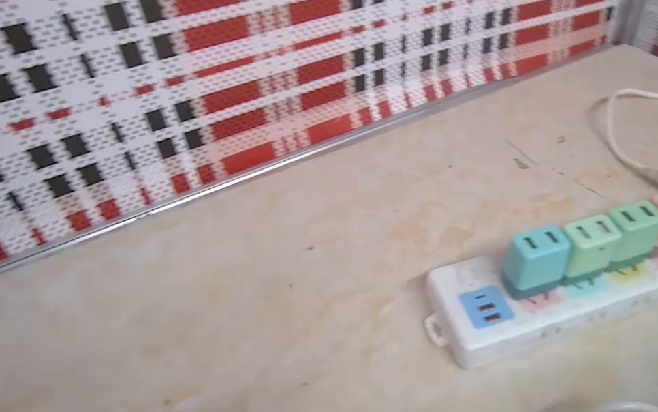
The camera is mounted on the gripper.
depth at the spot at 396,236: 0.451m
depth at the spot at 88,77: 0.484m
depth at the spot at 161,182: 0.572m
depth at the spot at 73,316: 0.425m
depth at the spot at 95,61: 0.480m
